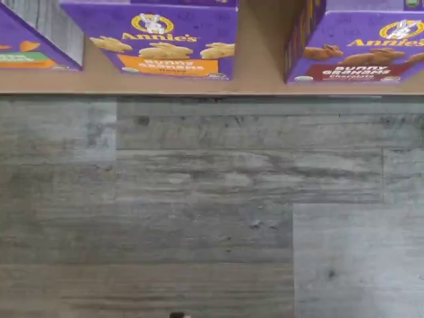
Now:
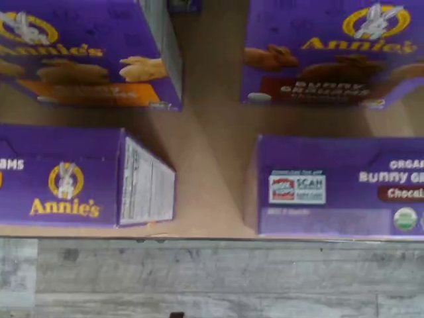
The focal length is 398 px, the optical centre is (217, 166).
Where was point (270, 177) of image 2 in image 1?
out of view
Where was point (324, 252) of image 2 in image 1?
[342, 117]
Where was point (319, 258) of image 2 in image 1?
[338, 122]
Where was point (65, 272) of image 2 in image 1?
[139, 134]
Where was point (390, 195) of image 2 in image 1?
out of view
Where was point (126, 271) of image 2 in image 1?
[187, 133]
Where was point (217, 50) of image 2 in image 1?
out of view
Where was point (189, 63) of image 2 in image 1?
out of view
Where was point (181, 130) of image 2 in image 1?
hidden
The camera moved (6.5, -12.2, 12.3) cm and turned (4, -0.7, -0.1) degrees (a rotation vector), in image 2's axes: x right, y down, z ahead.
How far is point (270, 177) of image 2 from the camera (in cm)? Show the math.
Same point in image 1: out of view, so can't triangulate
Depth by eye: about 17.9 cm
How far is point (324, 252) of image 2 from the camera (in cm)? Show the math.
Same point in image 1: (342, 117)
Lens distortion: small
Corrected for the turn = (342, 117) rotated by (-4, 0.7, 0.1) degrees = (347, 145)
Parallax in y = 145 - 252 = -107 px
Pixels from centre = 145 - 166 = -21 px
Depth = (focal length * move down - pixels from centre * move ahead) / parallax = (398 * (-12.2) - (-21) * 12.3) / (-107) = (-4855.6 - (-258.3)) / (-107) = -4597.3 / (-107) = 43.0 cm
